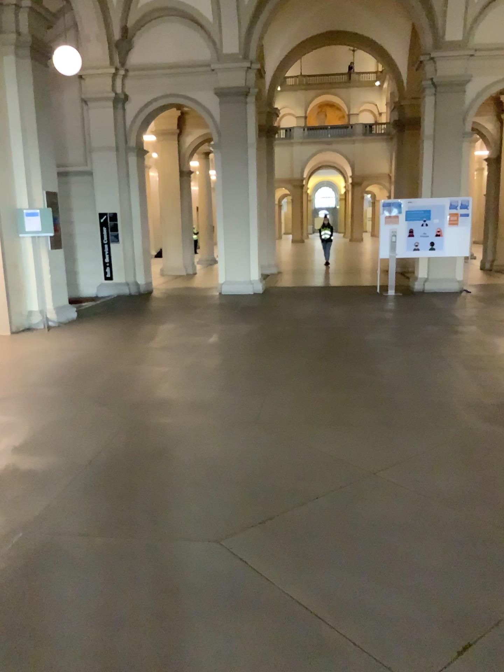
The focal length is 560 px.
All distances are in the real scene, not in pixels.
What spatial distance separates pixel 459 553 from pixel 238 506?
113 cm

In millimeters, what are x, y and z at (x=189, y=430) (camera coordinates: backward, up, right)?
(-4184, -760, -462)

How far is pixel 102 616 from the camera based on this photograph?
2.22 meters

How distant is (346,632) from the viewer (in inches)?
82.9

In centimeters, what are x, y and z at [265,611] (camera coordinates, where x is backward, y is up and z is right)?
(-223, -112, 6)

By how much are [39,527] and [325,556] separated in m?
1.46

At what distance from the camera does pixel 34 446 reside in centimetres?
393

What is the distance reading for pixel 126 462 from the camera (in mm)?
3648

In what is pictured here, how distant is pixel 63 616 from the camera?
7.29 feet

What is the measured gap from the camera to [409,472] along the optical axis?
11.3 feet

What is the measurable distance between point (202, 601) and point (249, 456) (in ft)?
4.76

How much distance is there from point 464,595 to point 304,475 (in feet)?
4.15

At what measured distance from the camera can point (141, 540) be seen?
274cm

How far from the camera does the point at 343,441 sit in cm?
394

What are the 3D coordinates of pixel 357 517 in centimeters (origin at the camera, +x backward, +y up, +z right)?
(-293, -98, 55)

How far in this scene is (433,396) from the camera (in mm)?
4836
